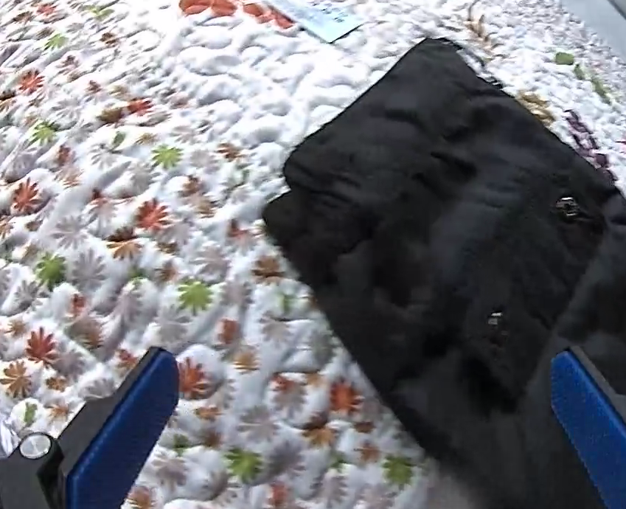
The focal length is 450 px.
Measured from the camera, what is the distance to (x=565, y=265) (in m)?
0.207

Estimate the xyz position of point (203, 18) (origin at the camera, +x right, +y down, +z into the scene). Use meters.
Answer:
(-0.076, -0.151, 0.261)

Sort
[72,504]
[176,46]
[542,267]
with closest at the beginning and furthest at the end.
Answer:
[72,504]
[542,267]
[176,46]

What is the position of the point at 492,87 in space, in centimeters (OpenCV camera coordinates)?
(10.6, -9.9, 24.1)

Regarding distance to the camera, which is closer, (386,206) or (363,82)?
(386,206)

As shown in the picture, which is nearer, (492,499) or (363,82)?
(492,499)

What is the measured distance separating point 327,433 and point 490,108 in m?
0.189

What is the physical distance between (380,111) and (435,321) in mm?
95

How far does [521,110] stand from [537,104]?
177mm

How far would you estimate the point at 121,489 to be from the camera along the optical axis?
0.265 ft

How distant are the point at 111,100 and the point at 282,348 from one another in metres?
0.154

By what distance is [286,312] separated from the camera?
19.6 centimetres

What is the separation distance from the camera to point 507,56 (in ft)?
1.357

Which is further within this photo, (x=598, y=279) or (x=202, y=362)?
(x=598, y=279)

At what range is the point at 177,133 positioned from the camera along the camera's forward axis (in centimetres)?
21.9

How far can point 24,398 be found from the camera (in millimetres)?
153

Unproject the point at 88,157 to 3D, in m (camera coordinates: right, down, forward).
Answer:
(-0.109, -0.044, 0.195)

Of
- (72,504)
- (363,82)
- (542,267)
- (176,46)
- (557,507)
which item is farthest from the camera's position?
(363,82)

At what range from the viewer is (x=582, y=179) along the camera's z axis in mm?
232

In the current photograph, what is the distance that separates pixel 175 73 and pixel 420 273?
0.176m

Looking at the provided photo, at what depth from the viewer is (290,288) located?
0.204 m

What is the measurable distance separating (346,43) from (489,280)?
21.6cm

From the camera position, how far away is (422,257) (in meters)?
0.177
